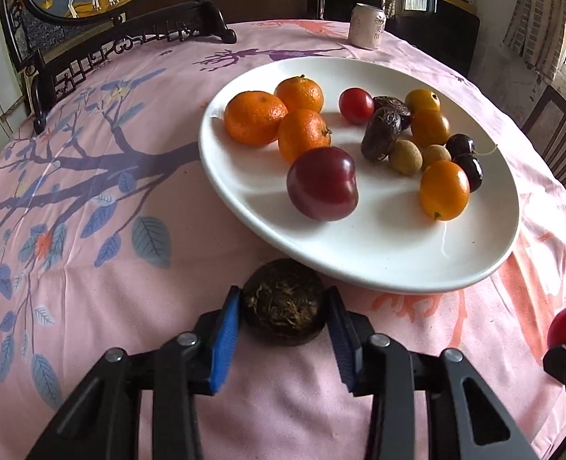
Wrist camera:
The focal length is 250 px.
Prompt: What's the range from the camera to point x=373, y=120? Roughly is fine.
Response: Around 6 inches

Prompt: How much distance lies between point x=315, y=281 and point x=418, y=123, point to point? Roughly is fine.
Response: Around 6 inches

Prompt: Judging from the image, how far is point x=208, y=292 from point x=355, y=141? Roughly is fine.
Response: Around 6 inches

